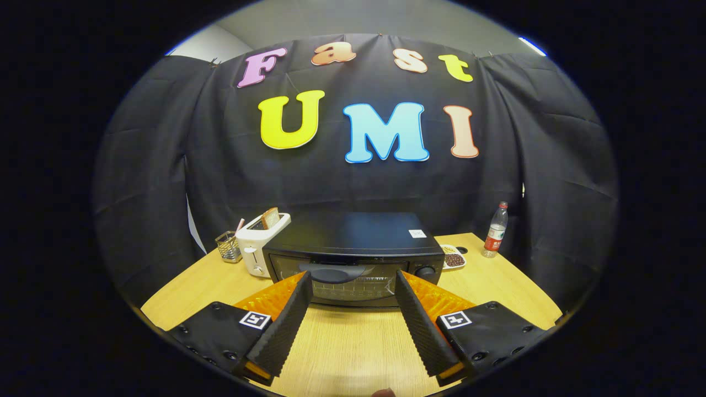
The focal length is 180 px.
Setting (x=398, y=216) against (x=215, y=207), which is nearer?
(x=398, y=216)

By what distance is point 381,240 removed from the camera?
0.309m

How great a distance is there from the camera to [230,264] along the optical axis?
40.1 centimetres

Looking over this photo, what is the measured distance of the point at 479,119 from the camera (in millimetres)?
678

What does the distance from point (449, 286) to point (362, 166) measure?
60.1cm

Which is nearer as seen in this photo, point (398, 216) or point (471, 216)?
point (398, 216)

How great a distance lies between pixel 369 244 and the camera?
0.294 m

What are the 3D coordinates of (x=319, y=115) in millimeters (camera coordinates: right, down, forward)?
(-169, -434, 682)

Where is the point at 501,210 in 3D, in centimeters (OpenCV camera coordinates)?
(47.1, 3.5, 44.2)

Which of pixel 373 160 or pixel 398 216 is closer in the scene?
pixel 398 216

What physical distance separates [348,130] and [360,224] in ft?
1.665

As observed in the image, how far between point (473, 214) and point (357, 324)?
82.6cm

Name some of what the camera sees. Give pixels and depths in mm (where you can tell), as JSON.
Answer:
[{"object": "white toaster", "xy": [260, 242]}, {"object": "wire holder", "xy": [228, 245]}, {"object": "plastic water bottle", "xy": [495, 231]}, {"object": "black toaster oven", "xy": [353, 242], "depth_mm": 298}, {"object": "knob", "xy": [425, 271], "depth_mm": 254}, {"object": "wooden table", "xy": [353, 342]}]

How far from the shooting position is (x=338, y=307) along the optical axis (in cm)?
31.2

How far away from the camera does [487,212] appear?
30.21 inches

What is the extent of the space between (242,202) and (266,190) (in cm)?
16.3

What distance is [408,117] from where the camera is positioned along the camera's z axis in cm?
68.6

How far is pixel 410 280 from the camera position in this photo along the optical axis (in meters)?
0.125
